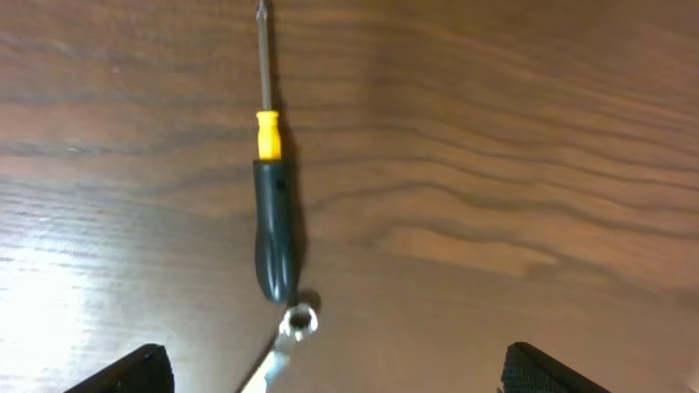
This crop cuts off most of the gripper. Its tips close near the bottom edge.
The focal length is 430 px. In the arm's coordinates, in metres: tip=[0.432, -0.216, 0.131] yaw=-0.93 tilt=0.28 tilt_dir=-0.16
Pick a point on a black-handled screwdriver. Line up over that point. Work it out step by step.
Black-handled screwdriver: at (276, 270)
Spot straight below the gripper: (279, 235)
Gap right in the picture ~ -0.002 m
Gap up in the picture ~ -0.020 m
Picture right, in the arm's axes = (cos(yaw), sin(yaw)) = (cos(-0.93), sin(-0.93)) = (0.598, -0.802)
Picture up, in the arm's axes = (-sin(yaw), cos(yaw)) = (0.802, 0.598)
Move = gap right * picture right + gap up * picture up = -0.002 * (0.598, -0.802) + (-0.020) * (0.802, 0.598) = (-0.017, -0.010) m
Goal = tip + move = (0.432, -0.216) + (-0.017, -0.010) = (0.415, -0.226) m
Distance to move = sqrt((-0.017)**2 + (-0.010)**2) = 0.01972 m
Lined up to begin with (within 0.02 m)? 0.01972 < 0.02, so yes
